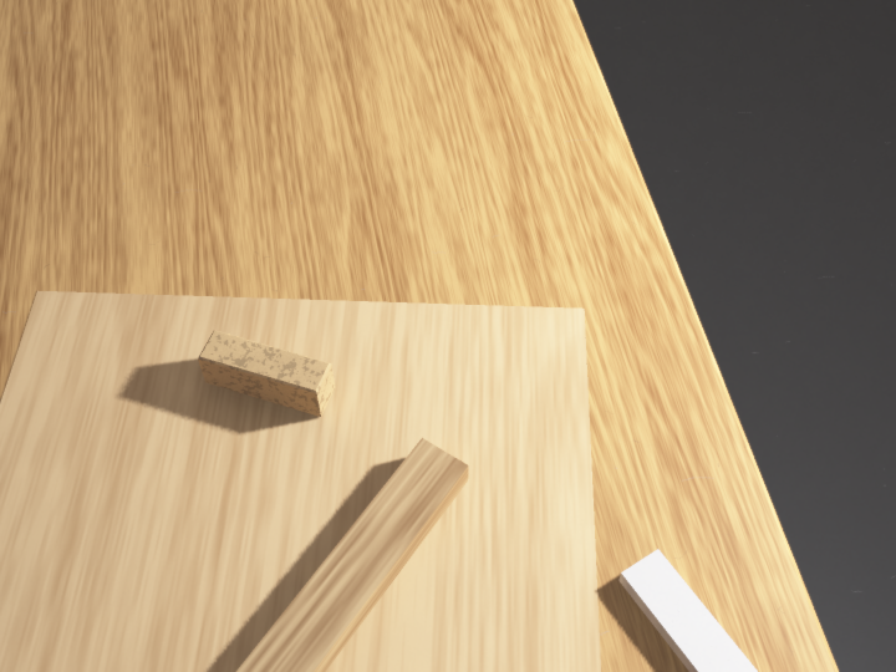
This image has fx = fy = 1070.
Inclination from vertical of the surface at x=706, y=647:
90 degrees
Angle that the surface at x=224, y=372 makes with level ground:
89 degrees
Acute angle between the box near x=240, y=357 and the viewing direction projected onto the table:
72 degrees
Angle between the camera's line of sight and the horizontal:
55 degrees
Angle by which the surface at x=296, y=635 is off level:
0 degrees
